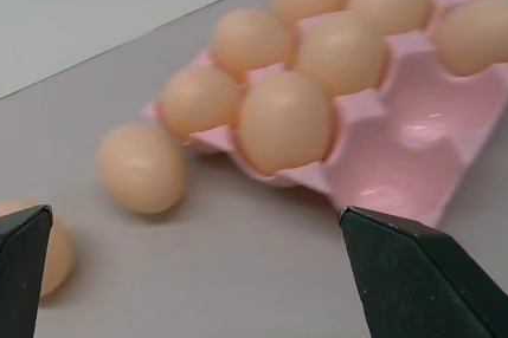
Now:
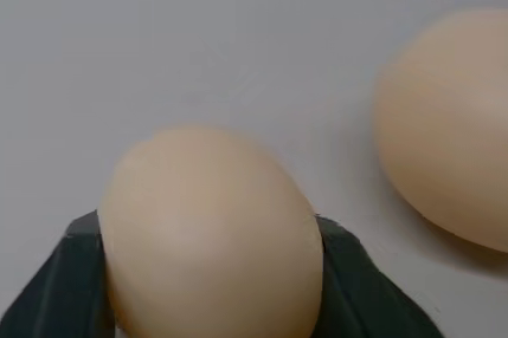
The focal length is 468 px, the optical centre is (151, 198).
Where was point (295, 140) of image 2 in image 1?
[74, 190]
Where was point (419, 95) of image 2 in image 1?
[101, 162]
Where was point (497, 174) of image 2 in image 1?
[128, 184]
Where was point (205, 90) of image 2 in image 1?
[31, 178]
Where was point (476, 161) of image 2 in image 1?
[121, 182]
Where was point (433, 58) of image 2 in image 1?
[104, 147]
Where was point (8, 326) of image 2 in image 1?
on the gripper
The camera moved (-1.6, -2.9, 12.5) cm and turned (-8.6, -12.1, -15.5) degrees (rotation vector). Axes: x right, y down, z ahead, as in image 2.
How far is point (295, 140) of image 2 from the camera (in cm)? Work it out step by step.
Match in image 1: (74, 190)
Lens distortion: small
Without the rotation = (74, 190) rotated by (8.6, 12.1, 15.5) degrees = (187, 113)
Parallax in x = 187 - 295 = -108 px
Pixels from centre = 187 - 151 = 36 px
Depth = (focal length × move right - pixels from centre × move ahead) / parallax = (468 × (-1.6) - 36 × 12.5) / (-108) = (-748.8 - 450) / (-108) = -1198.8 / (-108) = 11.1 cm
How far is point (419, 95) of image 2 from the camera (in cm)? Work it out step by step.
Match in image 1: (101, 162)
Lens distortion: small
Without the rotation = (101, 162) rotated by (8.6, 12.1, 15.5) degrees = (221, 91)
Parallax in x = 221 - 419 = -198 px
Pixels from centre = 221 - 151 = 70 px
Depth = (focal length × move right - pixels from centre × move ahead) / parallax = (468 × (-1.6) - 70 × 12.5) / (-198) = (-748.8 - 875) / (-198) = -1623.8 / (-198) = 8.2 cm
